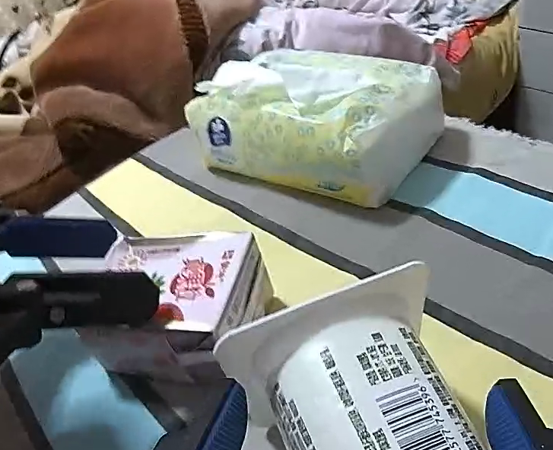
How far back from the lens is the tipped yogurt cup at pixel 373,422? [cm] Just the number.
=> 10.3
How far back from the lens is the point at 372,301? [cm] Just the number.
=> 12.6
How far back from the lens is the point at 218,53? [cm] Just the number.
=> 59.7
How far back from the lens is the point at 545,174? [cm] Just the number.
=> 24.3
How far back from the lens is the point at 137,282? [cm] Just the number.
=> 14.3
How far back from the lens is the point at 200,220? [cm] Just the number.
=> 27.9
